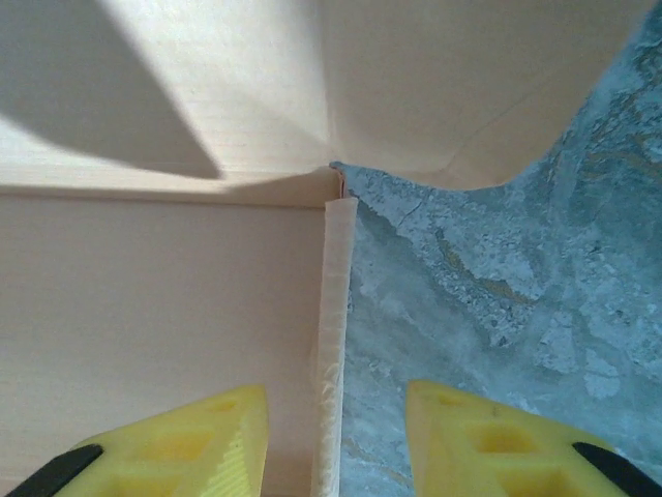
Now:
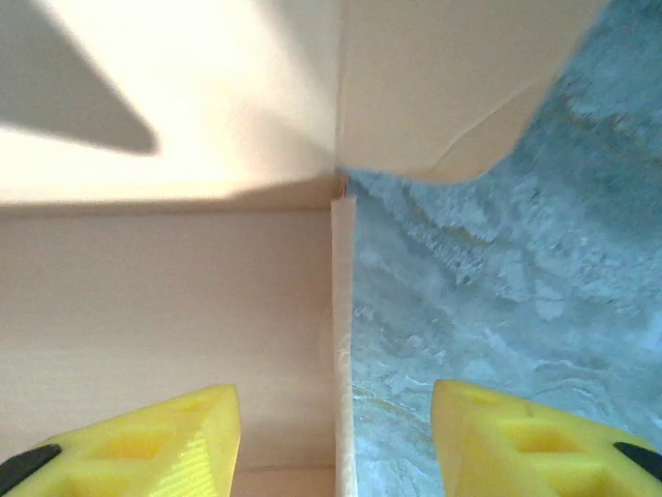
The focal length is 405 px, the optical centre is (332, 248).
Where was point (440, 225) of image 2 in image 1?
[476, 276]
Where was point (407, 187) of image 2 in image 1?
[441, 230]
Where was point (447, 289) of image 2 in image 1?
[479, 350]
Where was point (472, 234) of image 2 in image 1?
[514, 290]
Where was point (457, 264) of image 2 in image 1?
[493, 323]
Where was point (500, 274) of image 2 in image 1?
[543, 339]
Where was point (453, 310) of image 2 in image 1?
[484, 375]
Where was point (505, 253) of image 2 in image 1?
[552, 315]
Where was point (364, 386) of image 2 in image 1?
[373, 451]
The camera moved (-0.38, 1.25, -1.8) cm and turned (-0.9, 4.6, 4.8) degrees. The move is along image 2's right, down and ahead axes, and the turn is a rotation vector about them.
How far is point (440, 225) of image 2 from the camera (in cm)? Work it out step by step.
Match in image 1: (476, 276)
Lens distortion: small
With the camera's turn undone = (476, 276) rotated by (0.9, -4.6, -4.8) degrees = (442, 259)
Disparity in y = 259 − 225 = 34 px
Pixels from centre = 259 − 248 = 11 px
Depth = (focal length × move down − pixels from centre × move ahead) / disparity = (405 × 1.25 − 11 × (-1.8)) / 34 = (506.25 − (-19.8)) / 34 = 526.05 / 34 = 15.5 cm
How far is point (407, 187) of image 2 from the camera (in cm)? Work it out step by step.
Match in image 1: (441, 230)
Lens distortion: small
With the camera's turn undone = (441, 230) rotated by (0.9, -4.6, -4.8) degrees = (405, 216)
Disparity in y = 216 − 187 = 29 px
Pixels from centre = 216 − 248 = -32 px
Depth = (focal length × move down − pixels from centre × move ahead) / disparity = (405 × 1.25 − (-32) × (-1.8)) / 29 = (506.25 − 57.6) / 29 = 448.65 / 29 = 15.5 cm
